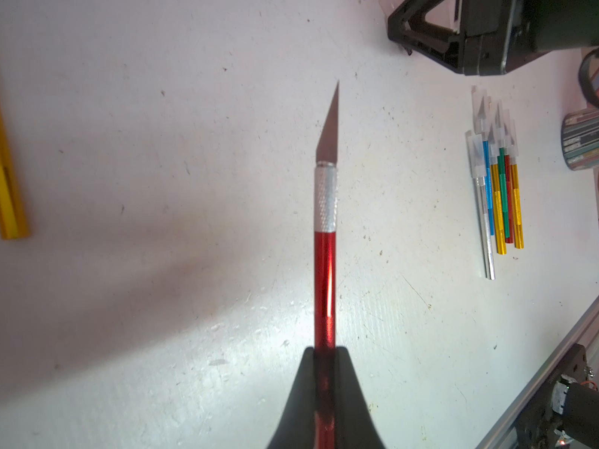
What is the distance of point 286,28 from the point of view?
160 millimetres

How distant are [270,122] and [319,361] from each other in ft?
0.415

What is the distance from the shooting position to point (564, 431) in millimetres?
290

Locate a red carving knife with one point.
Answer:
(324, 252)

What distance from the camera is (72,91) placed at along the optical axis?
11.9 centimetres

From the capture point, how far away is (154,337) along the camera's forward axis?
0.132 meters

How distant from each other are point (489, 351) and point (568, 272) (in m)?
0.227

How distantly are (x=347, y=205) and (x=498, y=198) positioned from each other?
0.632ft

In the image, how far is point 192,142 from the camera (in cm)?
13.8

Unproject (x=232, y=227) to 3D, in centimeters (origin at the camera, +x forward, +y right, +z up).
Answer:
(14.6, -3.7, -0.2)

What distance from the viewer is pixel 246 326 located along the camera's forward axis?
15.0 cm

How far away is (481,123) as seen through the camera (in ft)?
0.784

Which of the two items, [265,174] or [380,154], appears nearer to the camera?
[265,174]

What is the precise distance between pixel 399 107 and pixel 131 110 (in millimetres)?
183

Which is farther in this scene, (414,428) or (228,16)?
(414,428)

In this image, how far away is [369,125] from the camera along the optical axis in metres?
0.187

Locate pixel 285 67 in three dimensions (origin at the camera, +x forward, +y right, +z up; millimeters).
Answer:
(159, -8, 93)

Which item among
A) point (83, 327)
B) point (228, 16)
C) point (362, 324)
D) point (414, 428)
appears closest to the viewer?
point (83, 327)
